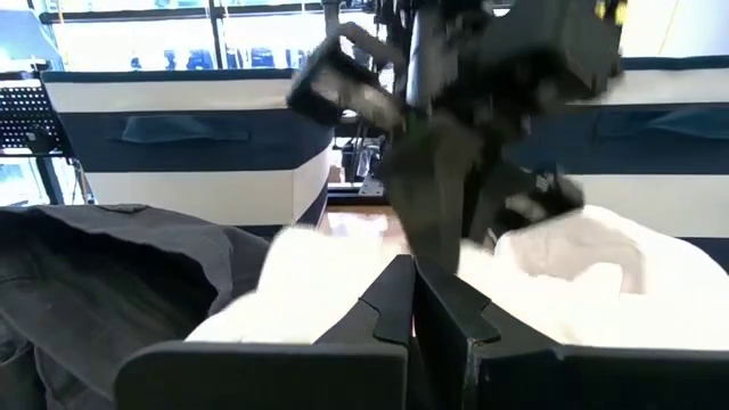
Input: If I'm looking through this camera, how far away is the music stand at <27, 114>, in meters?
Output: 1.826 meters.
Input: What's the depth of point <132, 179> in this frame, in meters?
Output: 0.406 meters.
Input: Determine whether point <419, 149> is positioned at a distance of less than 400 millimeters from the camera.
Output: Yes.
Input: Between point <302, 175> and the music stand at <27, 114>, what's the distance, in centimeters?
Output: 216.9 centimeters.
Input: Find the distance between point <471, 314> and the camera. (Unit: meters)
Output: 0.068 meters.
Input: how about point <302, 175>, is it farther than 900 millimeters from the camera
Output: No.
